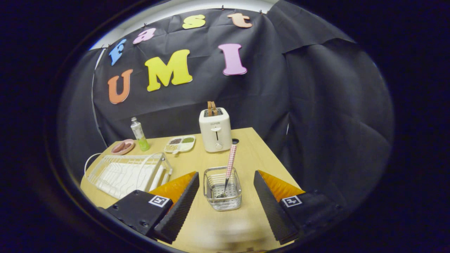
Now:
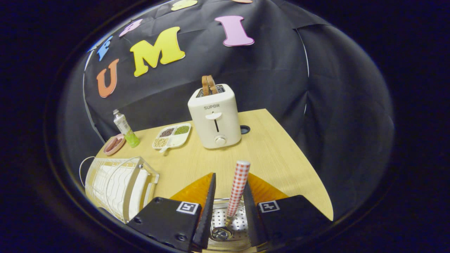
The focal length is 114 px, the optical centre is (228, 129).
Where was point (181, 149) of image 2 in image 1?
[188, 153]
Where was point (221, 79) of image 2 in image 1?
[219, 102]
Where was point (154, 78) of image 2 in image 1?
[164, 95]
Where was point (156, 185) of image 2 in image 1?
[169, 175]
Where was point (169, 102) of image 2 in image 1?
[176, 117]
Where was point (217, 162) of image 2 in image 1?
[215, 162]
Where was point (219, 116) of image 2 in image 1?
[219, 129]
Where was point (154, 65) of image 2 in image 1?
[166, 84]
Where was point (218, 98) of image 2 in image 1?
[218, 118]
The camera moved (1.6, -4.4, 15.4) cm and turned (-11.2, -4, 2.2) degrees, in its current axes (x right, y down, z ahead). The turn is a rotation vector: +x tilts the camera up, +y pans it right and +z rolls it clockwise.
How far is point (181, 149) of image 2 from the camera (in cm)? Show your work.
Match in image 1: (188, 153)
Lens distortion: too large to triangulate
Depth by eye ≈ 35.3 cm
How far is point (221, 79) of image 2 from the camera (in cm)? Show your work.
Match in image 1: (219, 102)
Lens distortion: too large to triangulate
Depth by eye ≈ 52.0 cm
